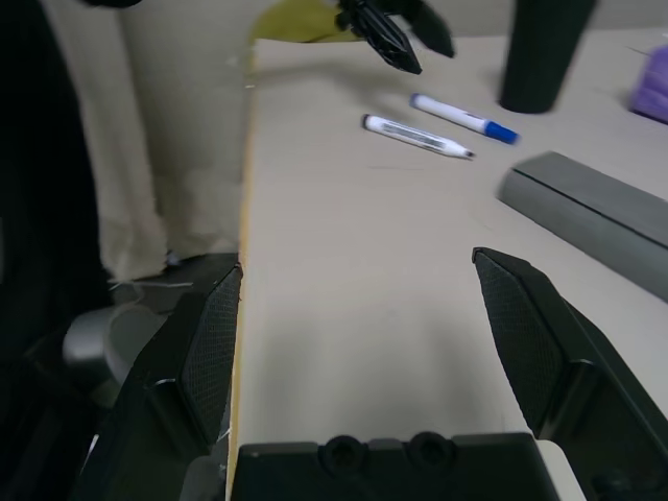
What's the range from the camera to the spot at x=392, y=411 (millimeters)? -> 183
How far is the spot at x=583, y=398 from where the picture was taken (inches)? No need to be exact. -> 3
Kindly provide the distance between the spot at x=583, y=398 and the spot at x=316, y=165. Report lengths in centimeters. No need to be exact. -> 30
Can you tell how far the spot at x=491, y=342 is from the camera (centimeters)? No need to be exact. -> 21
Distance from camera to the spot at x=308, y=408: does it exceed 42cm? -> No.
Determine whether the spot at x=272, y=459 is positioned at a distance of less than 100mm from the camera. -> Yes.
